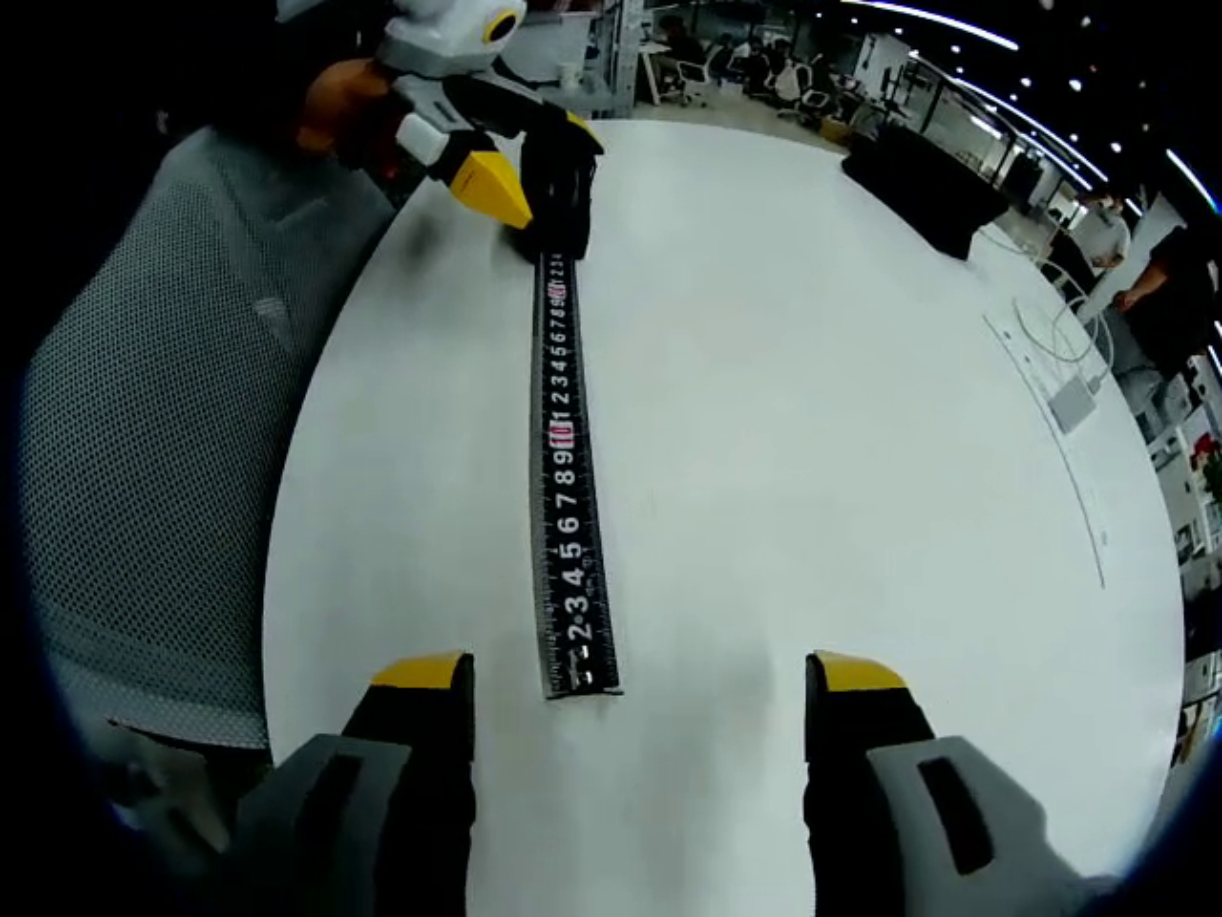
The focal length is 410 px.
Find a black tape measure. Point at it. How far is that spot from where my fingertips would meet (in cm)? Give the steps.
Where the fingertips would meet: at (639, 655), depth ~ 12.5 cm
Black tape measure: at (569, 577), depth ~ 13.8 cm
Forward = object depth - fingertip depth = 13.8 - 12.5 = 1.3 cm
Right of the fingertips ~ -2.4 cm
Down from the fingertips ~ -2.4 cm
Distance = sqrt(forward**2 + right**2 + down**2) = sqrt(1.3**2 + (-2.4)**2 + (-2.4)**2) = 3.6 cm
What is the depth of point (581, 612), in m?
0.132
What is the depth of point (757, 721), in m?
0.128
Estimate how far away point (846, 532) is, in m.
0.165
